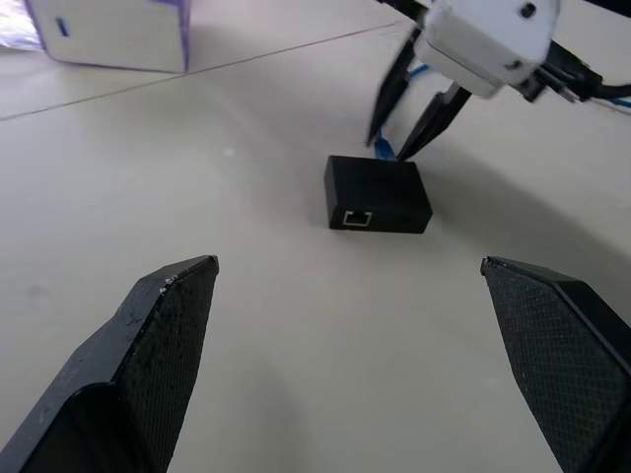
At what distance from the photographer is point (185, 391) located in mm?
76

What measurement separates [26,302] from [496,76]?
203 millimetres

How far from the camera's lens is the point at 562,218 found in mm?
237

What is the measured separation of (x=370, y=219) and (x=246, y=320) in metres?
0.091

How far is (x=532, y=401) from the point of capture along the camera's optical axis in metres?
0.077

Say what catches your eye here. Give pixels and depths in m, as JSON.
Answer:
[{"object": "small black box", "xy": [379, 194], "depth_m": 0.207}]

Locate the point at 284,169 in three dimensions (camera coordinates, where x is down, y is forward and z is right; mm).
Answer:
(-41, 224, -17)

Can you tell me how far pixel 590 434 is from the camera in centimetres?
6.2

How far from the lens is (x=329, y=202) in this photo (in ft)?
0.677

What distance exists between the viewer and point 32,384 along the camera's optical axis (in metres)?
0.125

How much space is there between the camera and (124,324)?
0.065 meters

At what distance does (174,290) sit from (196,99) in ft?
0.704

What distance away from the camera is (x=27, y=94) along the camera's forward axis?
230 mm

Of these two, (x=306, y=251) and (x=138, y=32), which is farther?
(x=138, y=32)

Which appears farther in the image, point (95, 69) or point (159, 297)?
point (95, 69)

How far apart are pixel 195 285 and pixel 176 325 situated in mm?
12

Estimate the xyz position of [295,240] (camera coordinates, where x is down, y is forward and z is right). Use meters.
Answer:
(0.000, 0.192, -0.009)
